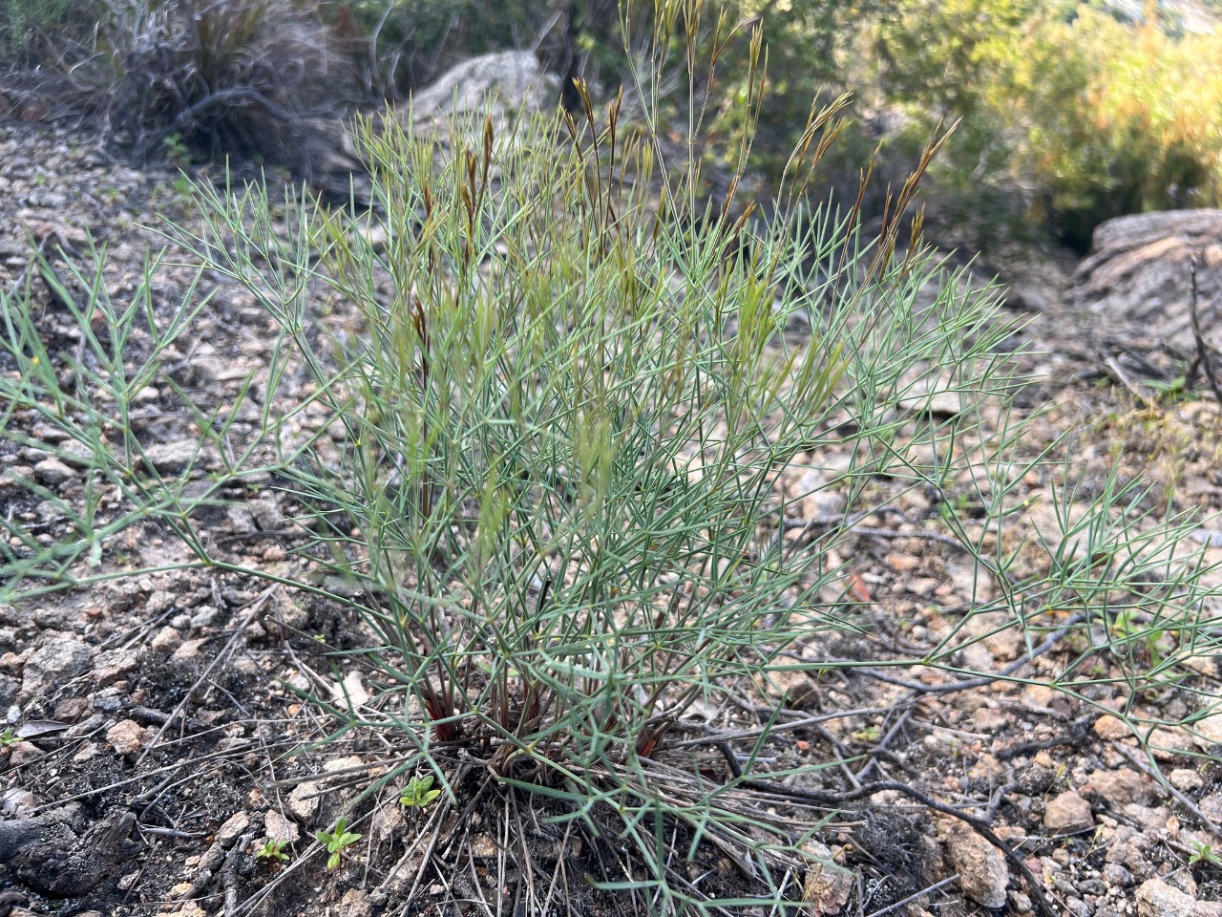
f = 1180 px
1. Looking at this photo, what's the depth of the small stone at pixel (1121, 787)? I need it in centimetres. Digits only.
56.4
2. How far off is the spot at (499, 788) from the white rock at pixel (979, 868)? I need it in centimetres. Digits only.
20.9
3. The spot at (238, 724) is how far from the camera? I need it in centimetres. Digits only.
50.3
4. What's the camera depth reading for the white rock at pixel (979, 868)? I need it in centimetres. Digits only.
50.2
5. Need to know if the spot at (499, 788) is further from the camera than the spot at (45, 130). True or false?
False
6. how far away is the small stone at pixel (1121, 787) from the spot at (1206, 479)
I need it in centimetres. Digits only.
31.8
7. Does the gap between the lens and the spot at (1206, 479) exceed 30 cm? True or false?
True
